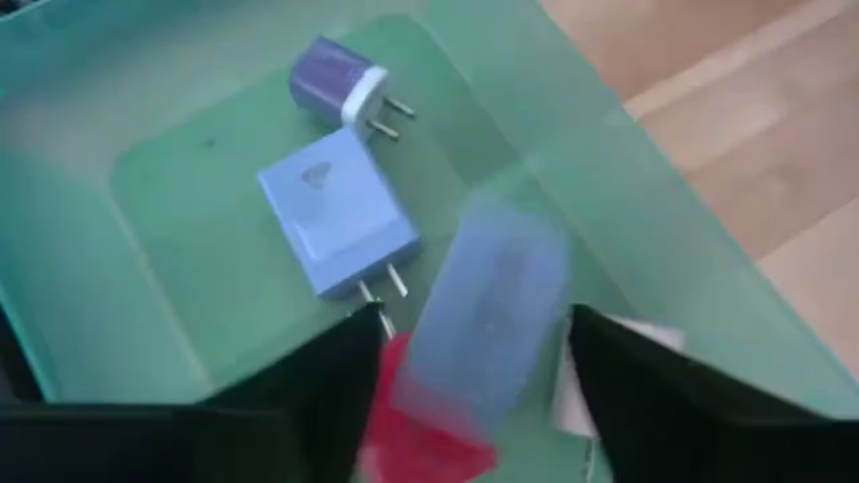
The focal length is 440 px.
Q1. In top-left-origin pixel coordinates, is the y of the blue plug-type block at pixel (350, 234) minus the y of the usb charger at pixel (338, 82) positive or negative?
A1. Positive.

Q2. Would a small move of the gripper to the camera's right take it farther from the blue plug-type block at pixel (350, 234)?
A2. Yes.

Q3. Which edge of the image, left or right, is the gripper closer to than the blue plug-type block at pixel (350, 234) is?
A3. Right.

